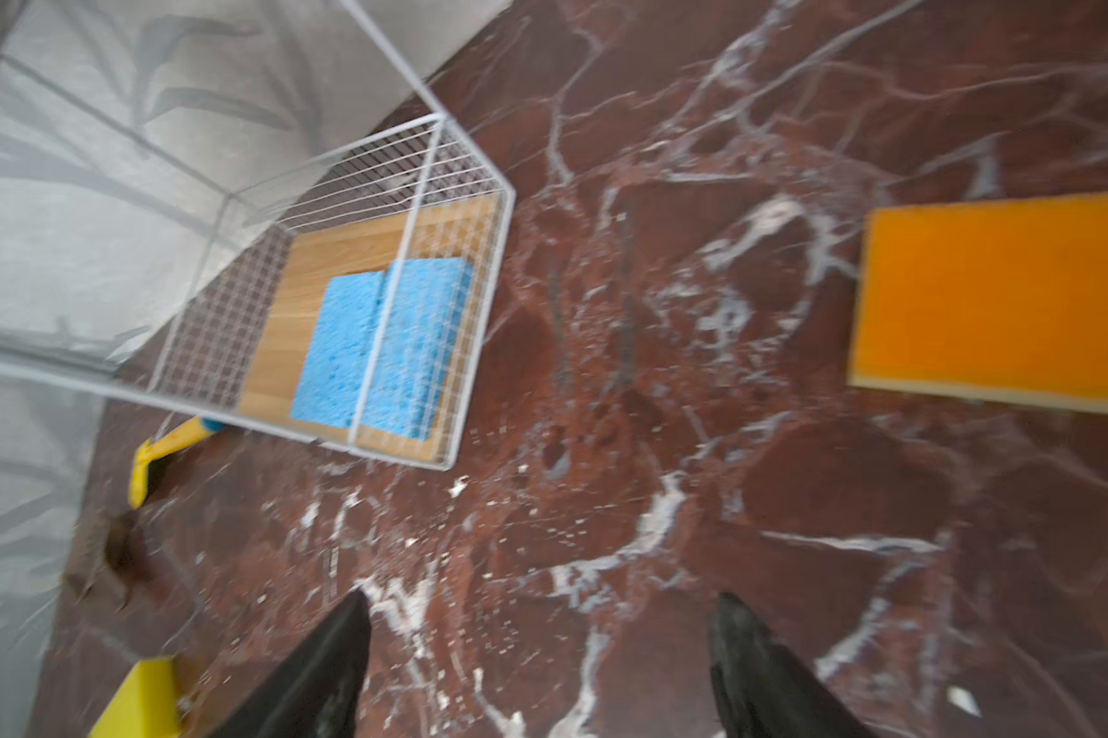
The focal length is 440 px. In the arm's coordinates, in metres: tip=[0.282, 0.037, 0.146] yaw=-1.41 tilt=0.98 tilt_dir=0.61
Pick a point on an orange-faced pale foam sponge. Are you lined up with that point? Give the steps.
Orange-faced pale foam sponge: at (1015, 302)
Spot straight below the gripper: (690, 576)
Offset right in the picture ≈ 0.131 m
Offset up in the picture ≈ 0.087 m
Picture right, in the arm's axes = (cos(yaw), sin(yaw)) = (cos(-1.41), sin(-1.41)) = (0.160, -0.987)
Picture up, in the arm's axes = (-sin(yaw), cos(yaw)) = (0.987, 0.160)
Move = offset right × picture right + offset up × picture up = 0.131 × (0.160, -0.987) + 0.087 × (0.987, 0.160) = (0.107, -0.115) m
New position = tip + move = (0.282, 0.037) + (0.107, -0.115) = (0.389, -0.078) m
Length of the move = √(0.107² + (-0.115)²) = 0.157 m
Lined up (within 0.02 m)? 0.157 ≥ 0.02, so no
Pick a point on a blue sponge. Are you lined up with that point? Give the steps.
Blue sponge: at (404, 397)
Spot straight below the gripper: (690, 576)
Offset right in the picture ≈ -0.166 m
Offset up in the picture ≈ 0.101 m
Picture right, in the arm's axes = (cos(yaw), sin(yaw)) = (cos(-1.41), sin(-1.41)) = (0.160, -0.987)
Picture up, in the arm's axes = (-sin(yaw), cos(yaw)) = (0.987, 0.160)
Move = offset right × picture right + offset up × picture up = -0.166 × (0.160, -0.987) + 0.101 × (0.987, 0.160) = (0.073, 0.180) m
New position = tip + move = (0.282, 0.037) + (0.073, 0.180) = (0.355, 0.217) m
Length of the move = √(0.073² + 0.180²) = 0.194 m
Lined up (within 0.02 m)? 0.194 ≥ 0.02, so no
